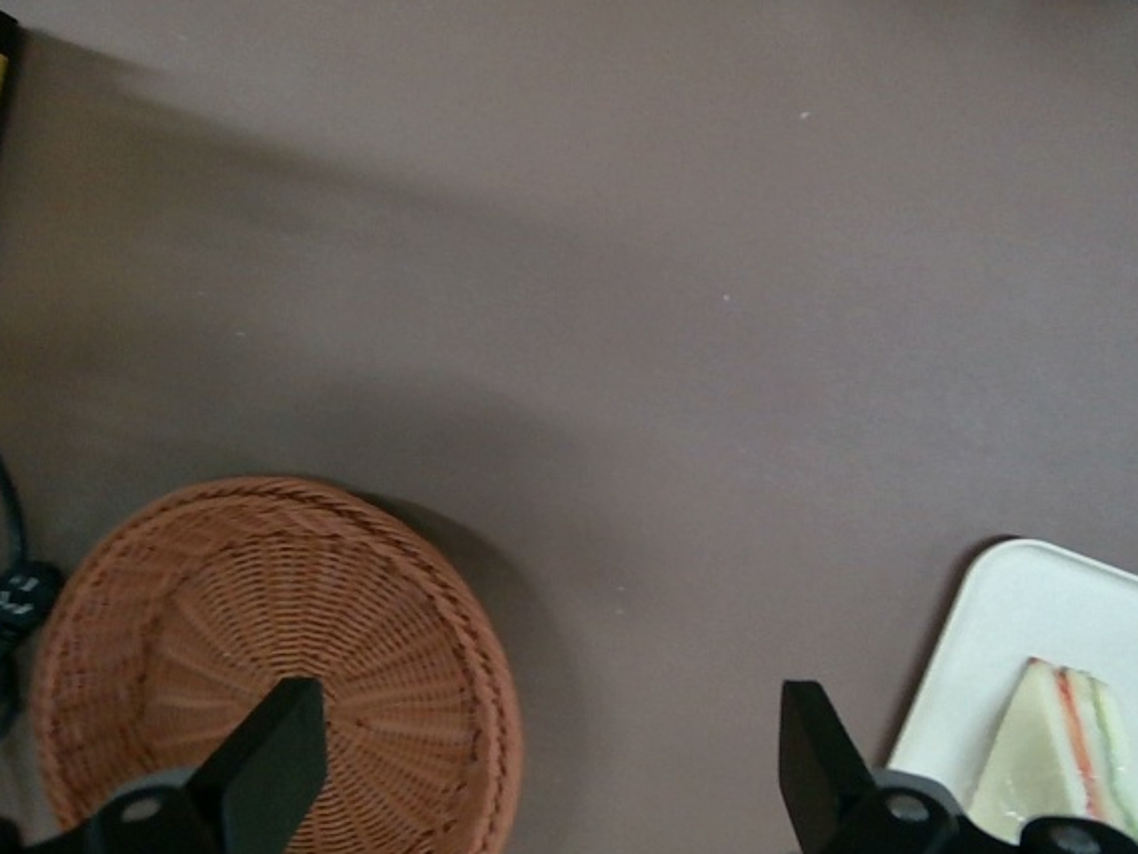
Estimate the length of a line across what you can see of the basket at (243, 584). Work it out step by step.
Physical size ≈ 28.4 cm
Edge pixels: (60, 602), (517, 785)
Apparent size = √((517 - 60)² + (785 - 602)²) = 492 px
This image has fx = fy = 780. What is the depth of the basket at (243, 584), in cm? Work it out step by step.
Depth = focal length · physical size / apparent size = 780 · 28.4 / 492 = 45.0 cm
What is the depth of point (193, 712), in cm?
48.3
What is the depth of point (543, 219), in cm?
46.3
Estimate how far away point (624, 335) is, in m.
0.461
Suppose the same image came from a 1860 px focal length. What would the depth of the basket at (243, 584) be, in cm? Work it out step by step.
Depth = focal length · physical size / apparent size = 1860 · 28.4 / 492 = 107.4 cm
